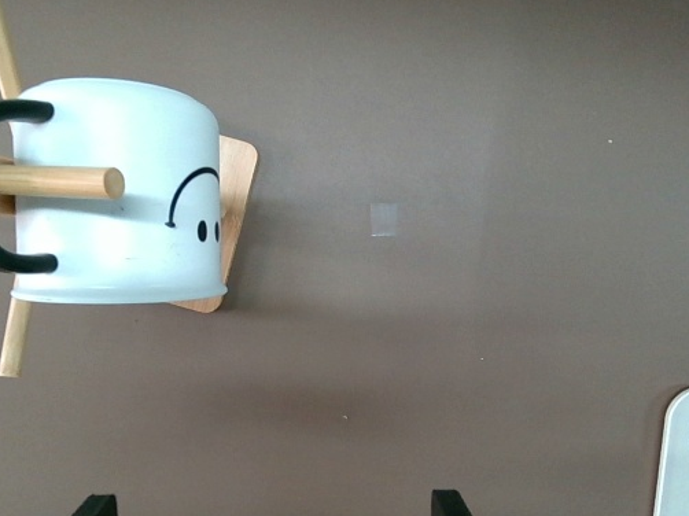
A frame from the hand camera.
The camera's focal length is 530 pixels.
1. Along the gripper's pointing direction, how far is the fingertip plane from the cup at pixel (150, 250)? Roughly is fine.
Around 6 cm
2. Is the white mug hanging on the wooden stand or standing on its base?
Hanging on the stand
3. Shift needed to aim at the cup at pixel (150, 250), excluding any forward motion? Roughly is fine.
Left: 5 cm, up: 8 cm
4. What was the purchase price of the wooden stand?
The photo cannot show this
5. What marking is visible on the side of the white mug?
The mug bears a simple black face with two oval eyes and a curved mouth.
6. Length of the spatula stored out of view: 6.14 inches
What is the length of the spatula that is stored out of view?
The spatula stored out of view is 6.14 inches long.
